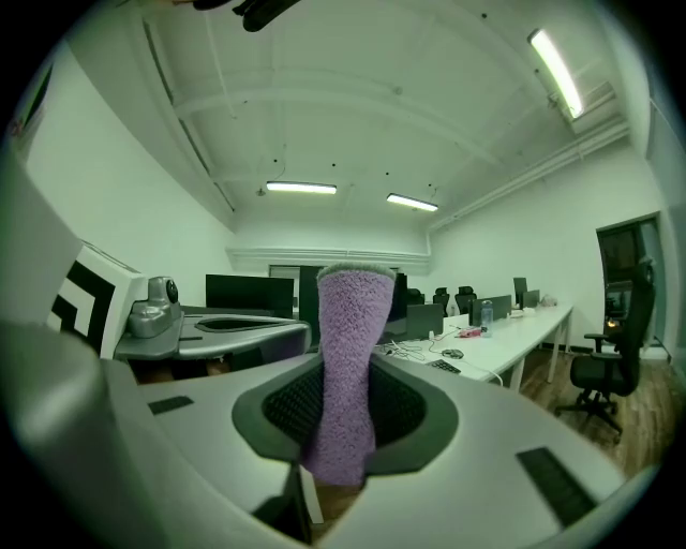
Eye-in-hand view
Operator: Distance between point (369,314) and point (336,223) please
(Unit: metres) Roughly is fine.
Robot: About 4.1 meters.
Operator: Distance between point (346,147) and point (386,409) please
(Unit: metres) Roughly is fine.
Robot: About 3.2 meters.
Operator: Distance between point (446,301) and point (483,257) please
(Unit: metres) Roughly is fine.
Robot: About 1.2 meters.
Operator: Measured from the camera, is point (336,223) farther than point (446,301)? True or false?
Robot: True.
